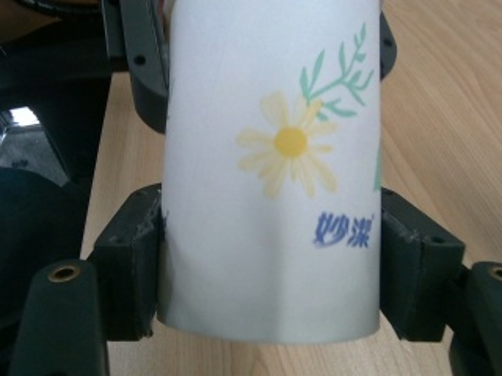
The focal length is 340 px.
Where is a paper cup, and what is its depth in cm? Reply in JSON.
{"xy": [269, 273], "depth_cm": 6.6}
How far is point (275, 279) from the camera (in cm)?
6.6
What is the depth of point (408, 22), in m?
0.37
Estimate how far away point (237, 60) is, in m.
0.07
